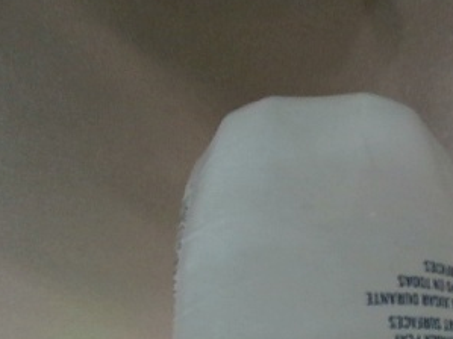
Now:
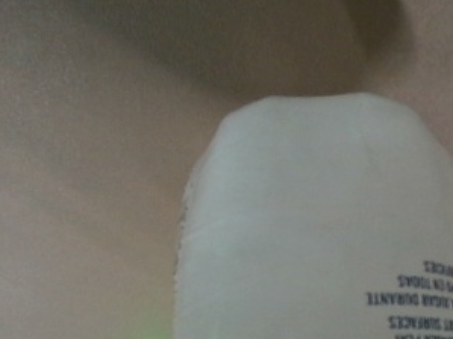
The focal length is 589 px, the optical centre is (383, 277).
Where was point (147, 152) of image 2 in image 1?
[25, 157]
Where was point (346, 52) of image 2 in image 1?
[215, 49]
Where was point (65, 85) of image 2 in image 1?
out of view
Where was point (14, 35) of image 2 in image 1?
out of view
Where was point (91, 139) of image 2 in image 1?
out of view
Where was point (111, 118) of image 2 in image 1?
out of view
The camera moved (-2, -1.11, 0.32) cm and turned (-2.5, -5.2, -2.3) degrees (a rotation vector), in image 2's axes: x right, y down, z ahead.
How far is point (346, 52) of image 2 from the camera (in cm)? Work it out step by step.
Same point in image 1: (215, 49)
Lens distortion: small
Without the rotation = (215, 49) rotated by (2.5, 5.2, 2.3) degrees = (279, 19)
Shift in x = 279 - 346 = -67 px
Pixels from centre = 279 - 383 = -104 px
Depth = (focal length * move right - pixels from centre * move ahead) / shift = (589 * (-2) - (-104) * 0.32) / (-67) = (-1178 - (-33.28)) / (-67) = -1144.72 / (-67) = 17.1 cm
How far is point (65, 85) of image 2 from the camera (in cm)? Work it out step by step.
Same point in image 1: out of view, so can't triangulate
Depth: about 17.7 cm
